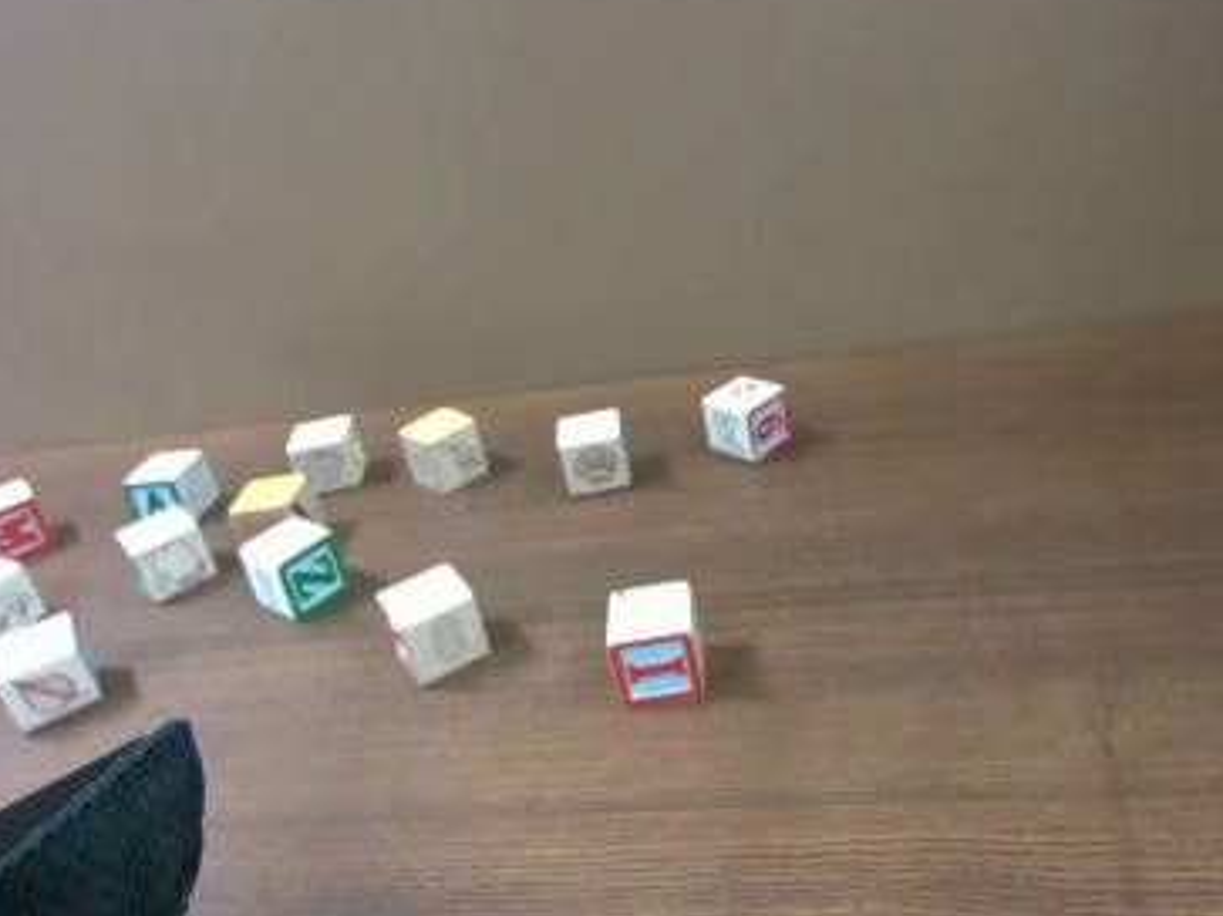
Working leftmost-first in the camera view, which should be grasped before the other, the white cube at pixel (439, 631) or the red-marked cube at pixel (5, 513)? the red-marked cube
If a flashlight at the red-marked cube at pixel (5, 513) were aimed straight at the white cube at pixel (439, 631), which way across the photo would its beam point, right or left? right
